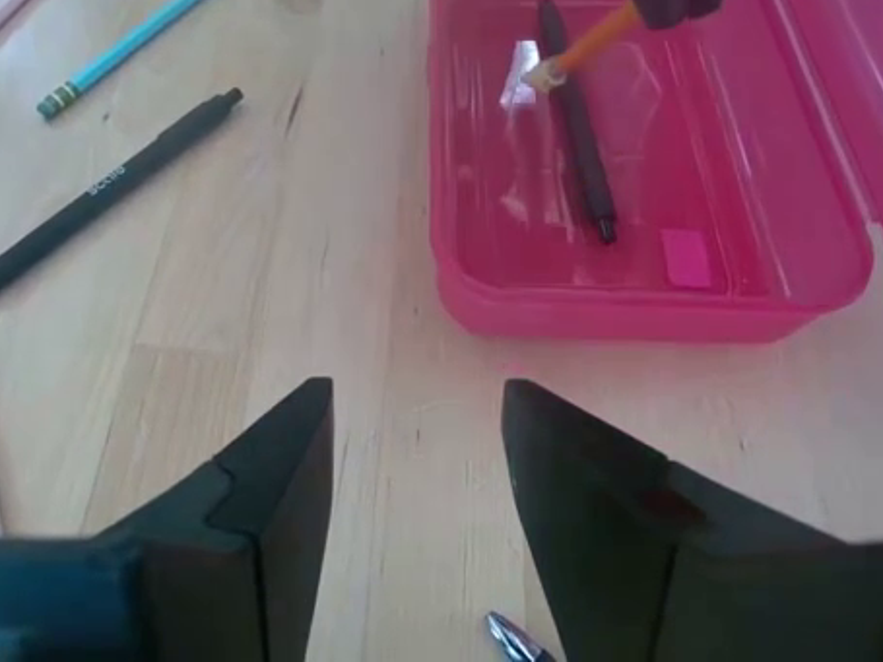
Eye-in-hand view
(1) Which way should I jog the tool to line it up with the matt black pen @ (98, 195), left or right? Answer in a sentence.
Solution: Aligning the TCP with the matt black pen @ (98, 195) requires a shift to the left.
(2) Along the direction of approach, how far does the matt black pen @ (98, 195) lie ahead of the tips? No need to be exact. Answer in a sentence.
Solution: In the pointing direction, the distance still to close between the jaws and the matt black pen @ (98, 195) is 16 centimeters.
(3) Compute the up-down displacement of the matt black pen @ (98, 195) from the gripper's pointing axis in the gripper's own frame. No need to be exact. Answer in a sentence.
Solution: In the tool frame, the up-or-down offset from the tool line to the matt black pen @ (98, 195) is 1 centimeter up.
